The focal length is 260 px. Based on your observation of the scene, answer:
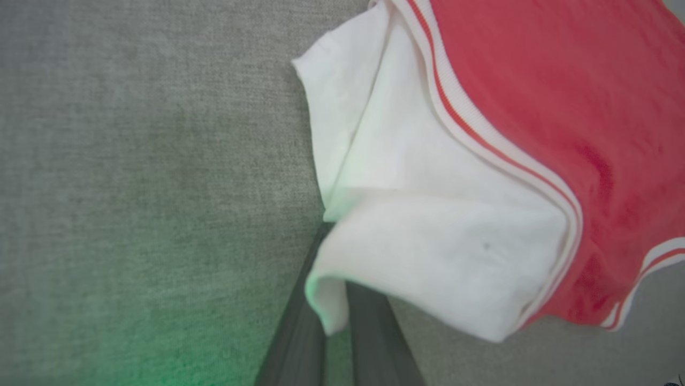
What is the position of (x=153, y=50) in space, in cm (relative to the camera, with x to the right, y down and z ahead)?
(-6.1, -4.4, 8.3)

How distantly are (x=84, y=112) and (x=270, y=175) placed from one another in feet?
0.186

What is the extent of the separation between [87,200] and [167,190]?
2.1cm

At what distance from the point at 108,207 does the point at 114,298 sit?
0.96 inches

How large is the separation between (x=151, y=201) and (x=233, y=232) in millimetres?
24

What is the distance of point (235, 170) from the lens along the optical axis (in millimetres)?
81

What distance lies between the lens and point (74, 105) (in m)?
0.074

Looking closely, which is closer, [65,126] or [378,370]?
[378,370]

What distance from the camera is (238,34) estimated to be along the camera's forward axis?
0.092 meters

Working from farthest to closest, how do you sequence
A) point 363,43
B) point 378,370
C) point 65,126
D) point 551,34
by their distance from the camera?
point 551,34, point 363,43, point 65,126, point 378,370

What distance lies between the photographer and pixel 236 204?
0.079 metres

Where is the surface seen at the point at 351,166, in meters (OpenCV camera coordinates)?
(0.004, -0.006, 0.090)

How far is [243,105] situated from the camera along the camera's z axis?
0.086 meters

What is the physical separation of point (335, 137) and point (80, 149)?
75 mm

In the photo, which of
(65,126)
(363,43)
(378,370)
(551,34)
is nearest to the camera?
(378,370)

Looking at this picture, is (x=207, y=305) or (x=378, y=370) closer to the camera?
(x=378, y=370)

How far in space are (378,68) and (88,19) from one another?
0.099 metres

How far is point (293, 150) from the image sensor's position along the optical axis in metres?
0.087

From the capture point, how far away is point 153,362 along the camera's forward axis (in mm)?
67

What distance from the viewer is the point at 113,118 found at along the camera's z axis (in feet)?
0.248

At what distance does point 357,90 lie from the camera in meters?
0.095

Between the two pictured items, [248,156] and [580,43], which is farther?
[580,43]

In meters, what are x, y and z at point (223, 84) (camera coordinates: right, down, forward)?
(-0.039, -0.033, 0.086)
